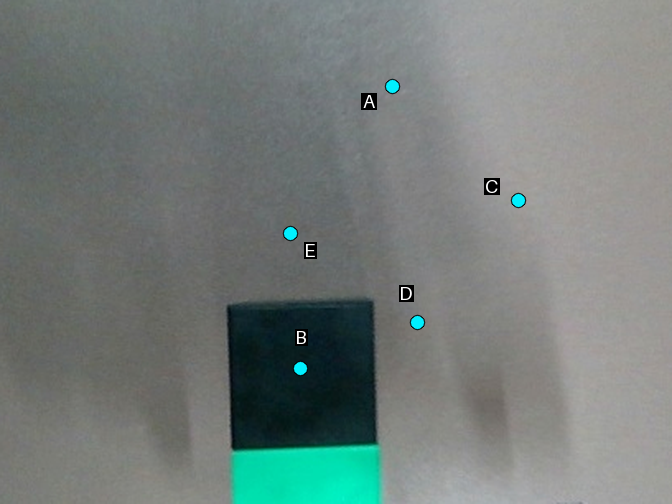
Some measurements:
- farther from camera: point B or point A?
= point A
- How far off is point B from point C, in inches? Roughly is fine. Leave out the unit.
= 3
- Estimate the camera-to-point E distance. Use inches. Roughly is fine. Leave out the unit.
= 7
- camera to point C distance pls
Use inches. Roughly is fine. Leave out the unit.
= 7
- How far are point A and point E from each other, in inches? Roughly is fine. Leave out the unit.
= 2
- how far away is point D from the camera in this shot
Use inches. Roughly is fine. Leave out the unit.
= 7
